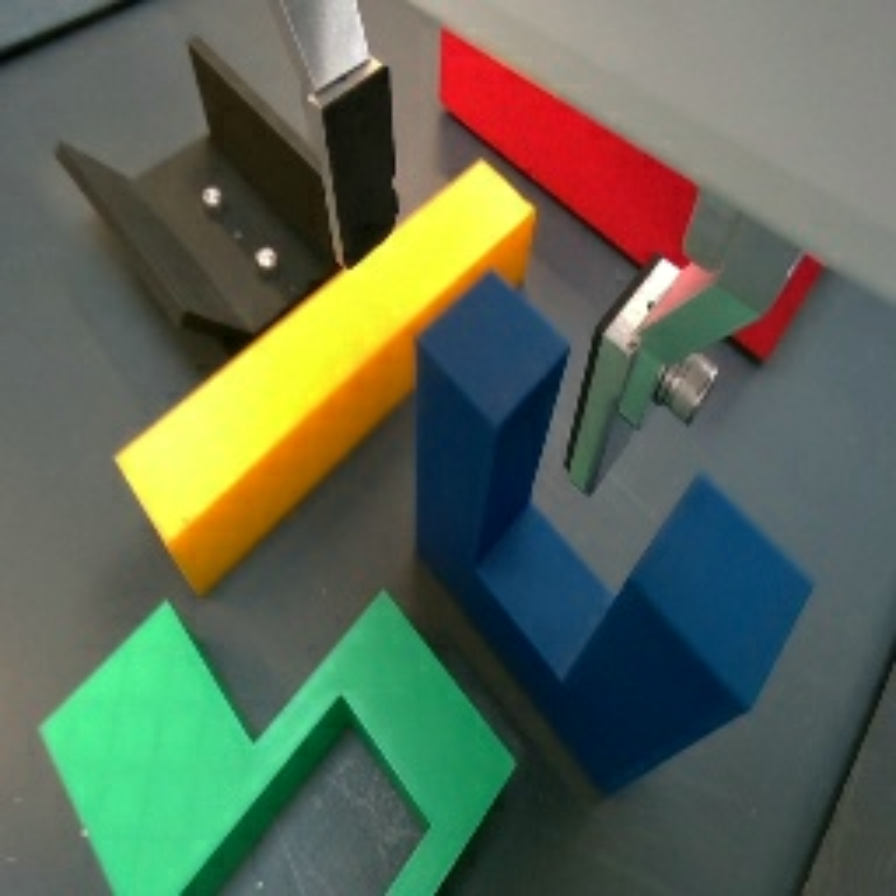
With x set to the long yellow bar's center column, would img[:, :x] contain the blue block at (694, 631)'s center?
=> no
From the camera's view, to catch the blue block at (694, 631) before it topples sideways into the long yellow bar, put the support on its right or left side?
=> left
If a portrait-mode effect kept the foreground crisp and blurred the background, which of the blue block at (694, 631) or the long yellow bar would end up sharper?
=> the blue block
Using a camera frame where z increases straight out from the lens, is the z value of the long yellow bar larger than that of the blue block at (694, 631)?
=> yes
